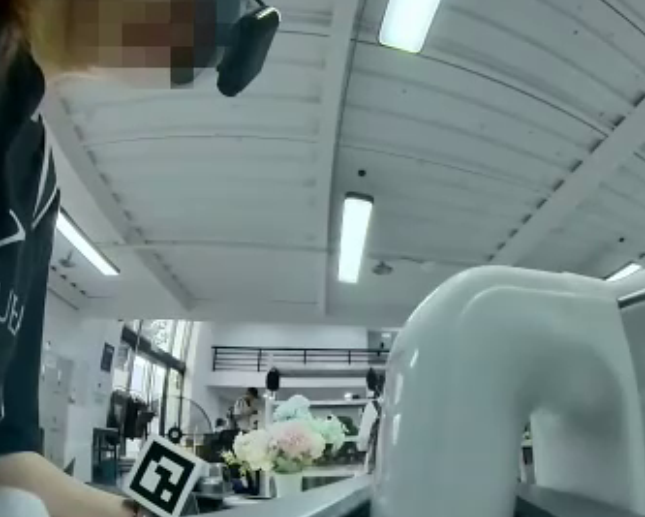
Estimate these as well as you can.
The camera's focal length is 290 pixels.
### the depth at pixel (x=413, y=272)? Tell me briefly.
The camera is separated from pixel (x=413, y=272) by 12 feet.

### the depth at pixel (x=632, y=167)? Tell me briefly.
The camera is separated from pixel (x=632, y=167) by 5 feet.

### the depth at pixel (x=516, y=190)? Tell me briefly.
The camera is separated from pixel (x=516, y=190) by 7 feet.

### the depth at pixel (x=461, y=198)? Tell me briefly.
The camera is separated from pixel (x=461, y=198) by 8 feet.

